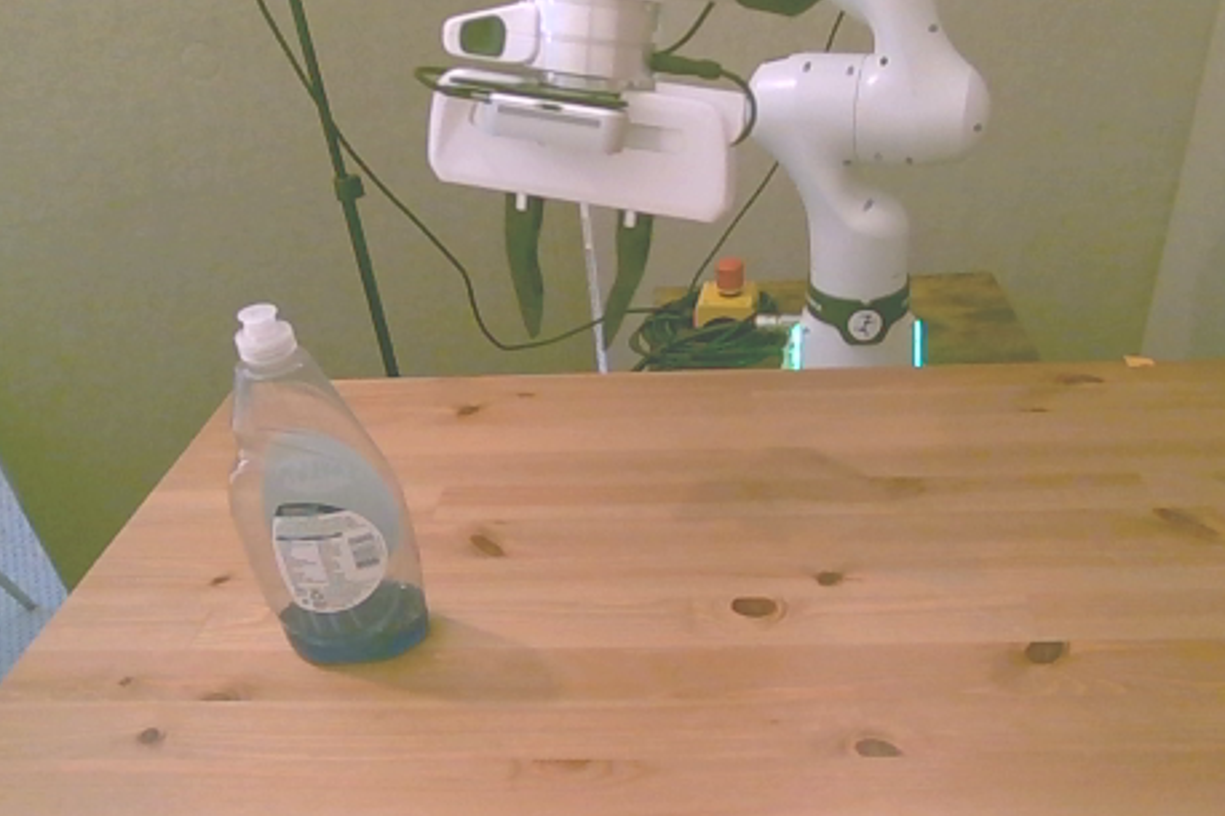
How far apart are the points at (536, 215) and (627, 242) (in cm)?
6.7
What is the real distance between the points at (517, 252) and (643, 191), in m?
0.100
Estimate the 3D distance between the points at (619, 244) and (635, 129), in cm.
7.4
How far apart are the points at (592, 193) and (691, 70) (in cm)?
9.7
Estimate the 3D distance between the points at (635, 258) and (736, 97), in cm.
12.0
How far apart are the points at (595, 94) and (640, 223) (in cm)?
8.4
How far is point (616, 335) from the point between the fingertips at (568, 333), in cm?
4.0
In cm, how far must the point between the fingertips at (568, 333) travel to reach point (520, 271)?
5.4
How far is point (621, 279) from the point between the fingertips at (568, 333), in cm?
6.2
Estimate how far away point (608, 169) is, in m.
0.661
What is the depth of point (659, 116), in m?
0.642
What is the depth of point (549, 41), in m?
0.614
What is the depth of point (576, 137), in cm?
65.7
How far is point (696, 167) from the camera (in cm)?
64.9
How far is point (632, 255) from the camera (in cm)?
68.7
